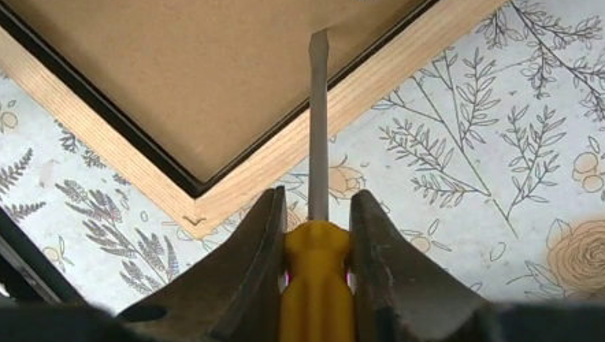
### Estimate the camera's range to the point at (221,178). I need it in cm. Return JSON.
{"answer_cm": 23.9}

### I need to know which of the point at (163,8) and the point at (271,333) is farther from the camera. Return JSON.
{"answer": "point at (163,8)"}

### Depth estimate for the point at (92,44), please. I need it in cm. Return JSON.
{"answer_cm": 22.4}

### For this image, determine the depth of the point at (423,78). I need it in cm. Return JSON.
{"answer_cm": 22.3}

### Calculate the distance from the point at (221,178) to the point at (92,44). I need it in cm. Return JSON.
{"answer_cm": 7.1}

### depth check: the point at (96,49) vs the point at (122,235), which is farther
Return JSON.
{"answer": "point at (122,235)"}

